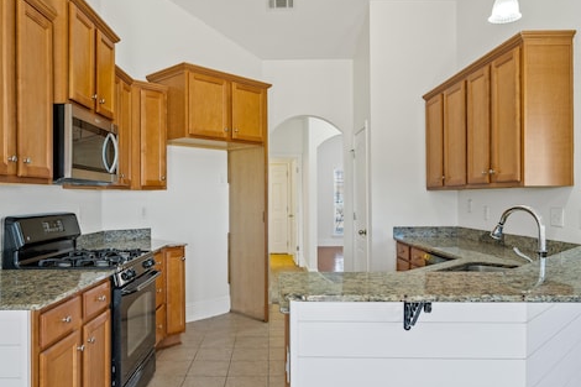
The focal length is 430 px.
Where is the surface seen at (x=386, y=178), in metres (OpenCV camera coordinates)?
(0.94, -0.15, 4.33)

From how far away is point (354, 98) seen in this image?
5.36 metres

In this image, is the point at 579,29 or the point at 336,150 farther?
the point at 336,150

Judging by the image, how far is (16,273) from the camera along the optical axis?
7.03ft

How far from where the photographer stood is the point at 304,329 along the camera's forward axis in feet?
4.50

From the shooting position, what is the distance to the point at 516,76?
272cm

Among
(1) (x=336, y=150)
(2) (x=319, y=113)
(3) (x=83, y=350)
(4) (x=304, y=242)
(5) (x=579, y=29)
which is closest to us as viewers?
(3) (x=83, y=350)

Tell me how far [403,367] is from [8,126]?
1839 mm

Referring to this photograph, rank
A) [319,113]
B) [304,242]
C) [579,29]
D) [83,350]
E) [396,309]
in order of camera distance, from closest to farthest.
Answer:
[396,309] < [83,350] < [579,29] < [319,113] < [304,242]

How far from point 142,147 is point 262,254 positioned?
1652 millimetres

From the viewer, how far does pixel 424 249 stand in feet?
11.6

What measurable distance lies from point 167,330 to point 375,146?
259 cm

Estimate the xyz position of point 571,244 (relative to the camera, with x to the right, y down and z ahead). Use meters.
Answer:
(1.67, 0.30, 2.68)

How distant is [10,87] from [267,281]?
10.3ft

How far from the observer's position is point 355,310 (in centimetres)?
137

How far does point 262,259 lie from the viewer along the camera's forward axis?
4485mm

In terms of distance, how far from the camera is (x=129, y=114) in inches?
139

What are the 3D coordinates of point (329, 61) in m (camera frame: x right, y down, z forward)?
(0.48, -1.67, 5.45)

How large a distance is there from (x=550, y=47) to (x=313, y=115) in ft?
10.1

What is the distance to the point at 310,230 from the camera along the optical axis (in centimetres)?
709

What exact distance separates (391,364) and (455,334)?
0.22m

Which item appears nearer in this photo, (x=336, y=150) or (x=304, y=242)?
(x=304, y=242)

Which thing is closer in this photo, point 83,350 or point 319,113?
point 83,350
